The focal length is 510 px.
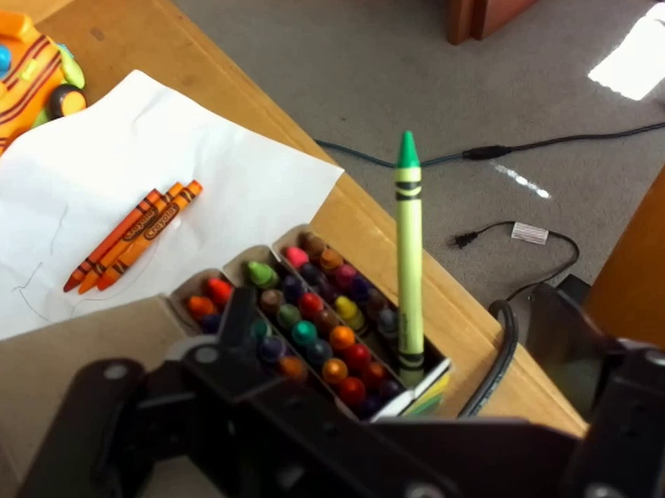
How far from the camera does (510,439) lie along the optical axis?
94mm

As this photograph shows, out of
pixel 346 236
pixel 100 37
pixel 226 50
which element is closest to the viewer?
pixel 346 236

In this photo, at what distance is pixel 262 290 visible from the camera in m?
0.18

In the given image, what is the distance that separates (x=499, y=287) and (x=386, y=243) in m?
0.82

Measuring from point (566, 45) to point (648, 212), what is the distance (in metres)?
1.11

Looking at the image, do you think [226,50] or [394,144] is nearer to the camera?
[394,144]

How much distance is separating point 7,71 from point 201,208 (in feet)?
0.55

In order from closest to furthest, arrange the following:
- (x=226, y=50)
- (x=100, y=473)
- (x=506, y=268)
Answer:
(x=100, y=473) → (x=506, y=268) → (x=226, y=50)

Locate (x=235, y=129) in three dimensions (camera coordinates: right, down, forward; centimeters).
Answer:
(-6.4, -7.9, 33.0)

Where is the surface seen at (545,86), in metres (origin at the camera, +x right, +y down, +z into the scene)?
(0.498, -0.384, 1.240)

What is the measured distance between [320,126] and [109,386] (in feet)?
4.02

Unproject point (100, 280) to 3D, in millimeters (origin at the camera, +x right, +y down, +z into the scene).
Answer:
(-142, 19, 300)

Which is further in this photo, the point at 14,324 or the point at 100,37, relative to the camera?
the point at 100,37

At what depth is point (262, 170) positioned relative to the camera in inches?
11.89

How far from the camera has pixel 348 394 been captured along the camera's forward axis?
16.0 centimetres

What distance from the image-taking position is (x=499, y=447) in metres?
0.09

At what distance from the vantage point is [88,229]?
319mm

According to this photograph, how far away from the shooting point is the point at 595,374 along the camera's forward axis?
13.0 centimetres

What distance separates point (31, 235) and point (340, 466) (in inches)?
12.50

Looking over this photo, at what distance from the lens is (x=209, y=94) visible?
36.0cm

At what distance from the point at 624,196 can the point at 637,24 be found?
0.49m

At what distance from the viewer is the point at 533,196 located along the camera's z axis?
112.4cm

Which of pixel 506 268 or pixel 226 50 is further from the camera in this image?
pixel 226 50
